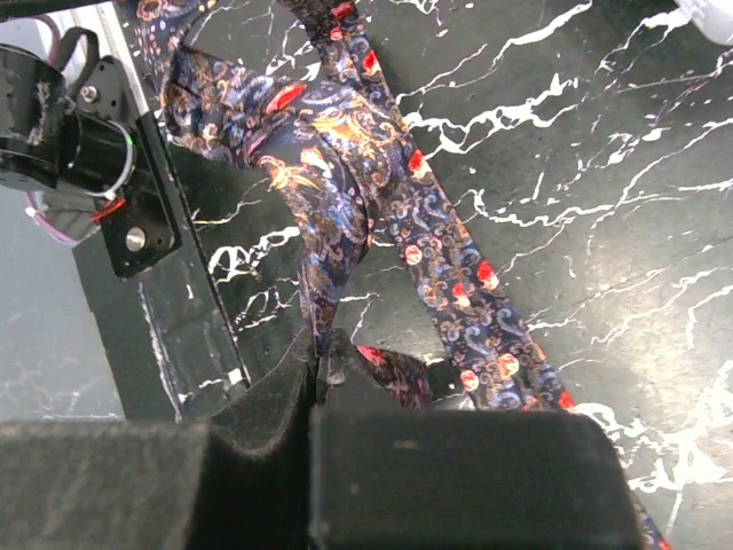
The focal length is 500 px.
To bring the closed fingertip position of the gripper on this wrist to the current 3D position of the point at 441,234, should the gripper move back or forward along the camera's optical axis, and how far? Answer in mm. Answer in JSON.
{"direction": "forward", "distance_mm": 175}

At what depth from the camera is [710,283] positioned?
27.1cm

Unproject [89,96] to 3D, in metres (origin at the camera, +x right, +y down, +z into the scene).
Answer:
(-0.253, -0.163, 0.443)

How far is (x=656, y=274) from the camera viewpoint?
0.280 metres

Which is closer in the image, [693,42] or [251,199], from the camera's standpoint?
[693,42]

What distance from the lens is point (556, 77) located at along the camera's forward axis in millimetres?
307

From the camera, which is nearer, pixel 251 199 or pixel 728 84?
pixel 728 84

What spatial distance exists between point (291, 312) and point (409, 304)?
0.288 ft

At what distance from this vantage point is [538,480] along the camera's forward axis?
3.1cm

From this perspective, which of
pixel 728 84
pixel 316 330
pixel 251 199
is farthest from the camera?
pixel 251 199

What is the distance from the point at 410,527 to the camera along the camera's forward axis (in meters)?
0.029

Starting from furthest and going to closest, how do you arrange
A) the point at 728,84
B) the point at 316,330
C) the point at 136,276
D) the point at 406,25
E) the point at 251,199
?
the point at 136,276 → the point at 251,199 → the point at 406,25 → the point at 728,84 → the point at 316,330

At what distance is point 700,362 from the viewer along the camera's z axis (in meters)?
0.269

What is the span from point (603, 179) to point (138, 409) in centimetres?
37.9

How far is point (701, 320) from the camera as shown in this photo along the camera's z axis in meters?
0.271

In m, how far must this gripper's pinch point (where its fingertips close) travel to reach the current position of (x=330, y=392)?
0.055

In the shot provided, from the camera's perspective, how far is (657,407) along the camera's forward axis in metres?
0.274

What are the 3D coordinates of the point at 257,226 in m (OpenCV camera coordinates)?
(-0.083, -0.037, 0.372)

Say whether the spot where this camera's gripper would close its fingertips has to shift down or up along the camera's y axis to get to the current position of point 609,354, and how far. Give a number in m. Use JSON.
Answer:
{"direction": "down", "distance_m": 0.026}

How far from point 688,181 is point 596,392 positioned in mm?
127

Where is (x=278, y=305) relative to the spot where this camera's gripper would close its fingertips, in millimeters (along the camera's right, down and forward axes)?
(-51, 3, 212)

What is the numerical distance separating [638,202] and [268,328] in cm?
25.2

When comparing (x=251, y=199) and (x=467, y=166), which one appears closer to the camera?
(x=467, y=166)

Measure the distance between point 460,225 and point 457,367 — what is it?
0.089 meters

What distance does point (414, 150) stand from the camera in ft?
1.093

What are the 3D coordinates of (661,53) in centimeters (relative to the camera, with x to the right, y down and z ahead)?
(16.8, -12.7, 28.9)

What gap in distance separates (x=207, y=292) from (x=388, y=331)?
0.496 ft
